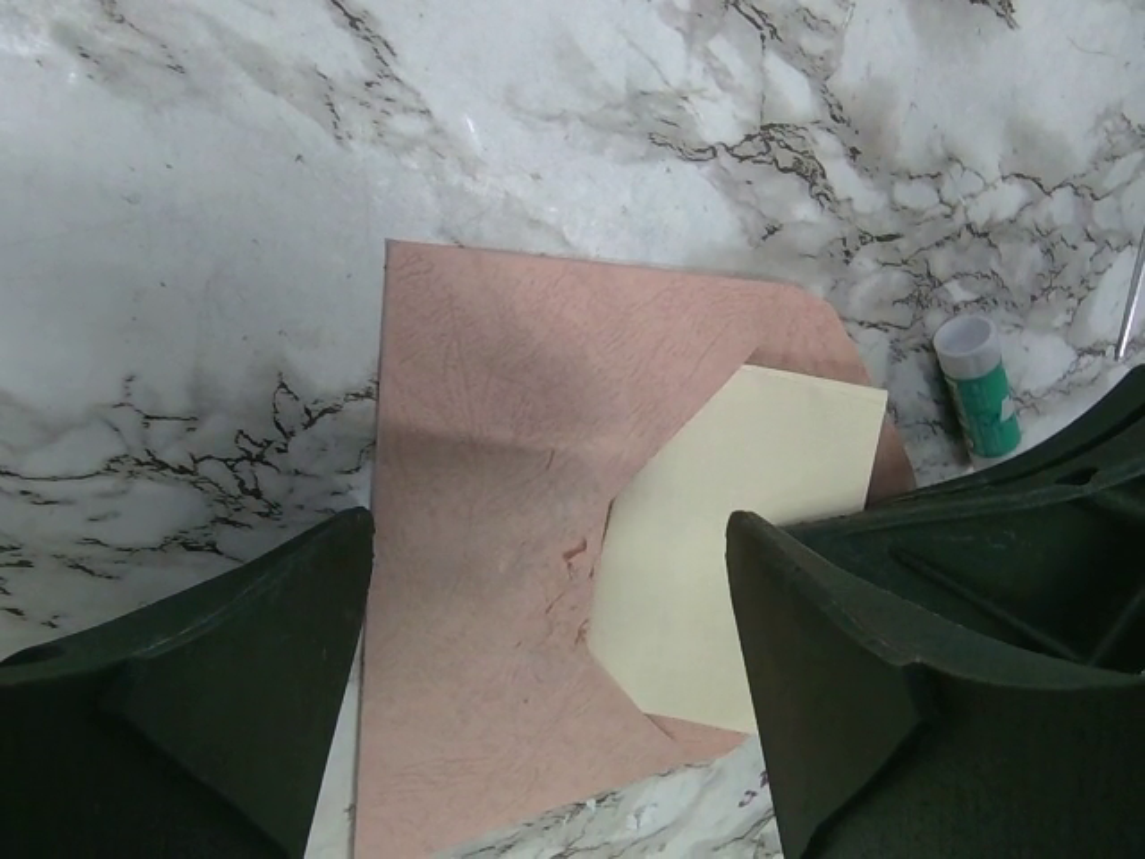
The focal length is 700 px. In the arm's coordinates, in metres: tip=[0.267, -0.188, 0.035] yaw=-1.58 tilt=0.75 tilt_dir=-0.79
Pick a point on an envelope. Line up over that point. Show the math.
Envelope: at (539, 374)
Where the gripper would land: (496, 487)
Gap right in the image ≈ 0.013 m
Gap up in the image ≈ 0.026 m
Image right, in the arm's axes = (cos(yaw), sin(yaw)) = (cos(-1.58), sin(-1.58)) = (-0.009, -1.000)
Image up, in the arm's axes = (-sin(yaw), cos(yaw)) = (1.000, -0.009)
Move = gap right × image right + gap up × image up = 0.013 × (-0.009, -1.000) + 0.026 × (1.000, -0.009) = (0.026, -0.013) m
Goal = tip + move = (0.267, -0.188) + (0.026, -0.013) = (0.293, -0.201) m
Length of the move = √(0.026² + (-0.013)²) = 0.029 m
Lined up before the move (within 0.02 m)? 0.029 ≥ 0.02, so no
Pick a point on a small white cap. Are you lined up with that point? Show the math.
Small white cap: at (968, 344)
Where the gripper would land: (496, 487)
Gap right in the image ≈ 0.175 m
Gap up in the image ≈ 0.016 m
Image right, in the arm's axes = (cos(yaw), sin(yaw)) = (cos(-1.58), sin(-1.58)) = (-0.009, -1.000)
Image up, in the arm's axes = (-sin(yaw), cos(yaw)) = (1.000, -0.009)
Move = gap right × image right + gap up × image up = 0.175 × (-0.009, -1.000) + 0.016 × (1.000, -0.009) = (0.014, -0.175) m
Goal = tip + move = (0.267, -0.188) + (0.014, -0.175) = (0.281, -0.363) m
Length of the move = √(0.014² + (-0.175)²) = 0.176 m
Lined up (within 0.02 m)? 0.176 ≥ 0.02, so no
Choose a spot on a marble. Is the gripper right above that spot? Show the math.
Marble: at (924, 161)
Where the gripper would land: (496, 487)
Gap right in the image ≈ 0.149 m
Gap up in the image ≈ 0.073 m
Image right, in the arm's axes = (cos(yaw), sin(yaw)) = (cos(-1.58), sin(-1.58)) = (-0.009, -1.000)
Image up, in the arm's axes = (-sin(yaw), cos(yaw)) = (1.000, -0.009)
Move = gap right × image right + gap up × image up = 0.149 × (-0.009, -1.000) + 0.073 × (1.000, -0.009) = (0.072, -0.150) m
Goal = tip + move = (0.267, -0.188) + (0.072, -0.150) = (0.339, -0.338) m
Length of the move = √(0.072² + (-0.150)²) = 0.166 m
Lined up (within 0.02 m)? 0.166 ≥ 0.02, so no
